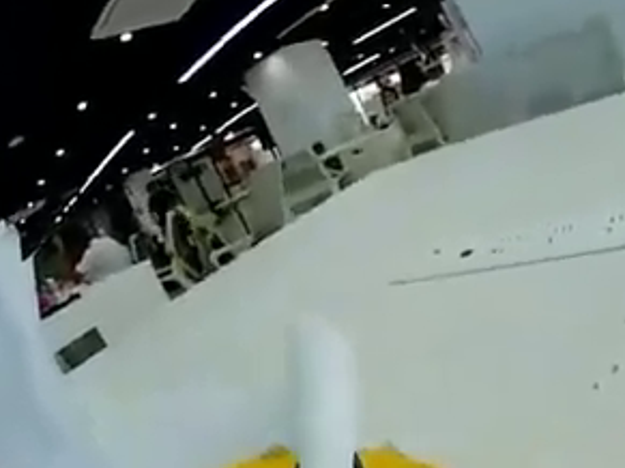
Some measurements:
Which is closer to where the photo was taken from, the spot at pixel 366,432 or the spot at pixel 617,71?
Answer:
The spot at pixel 366,432.
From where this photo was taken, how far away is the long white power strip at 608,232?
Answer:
23.6cm.
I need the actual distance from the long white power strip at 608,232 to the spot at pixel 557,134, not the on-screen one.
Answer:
40.2cm.
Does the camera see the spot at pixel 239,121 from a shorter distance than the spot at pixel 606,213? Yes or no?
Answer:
No.
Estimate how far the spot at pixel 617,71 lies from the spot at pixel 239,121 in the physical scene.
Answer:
498.6cm.
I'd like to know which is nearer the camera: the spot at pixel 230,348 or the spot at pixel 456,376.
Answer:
The spot at pixel 456,376.
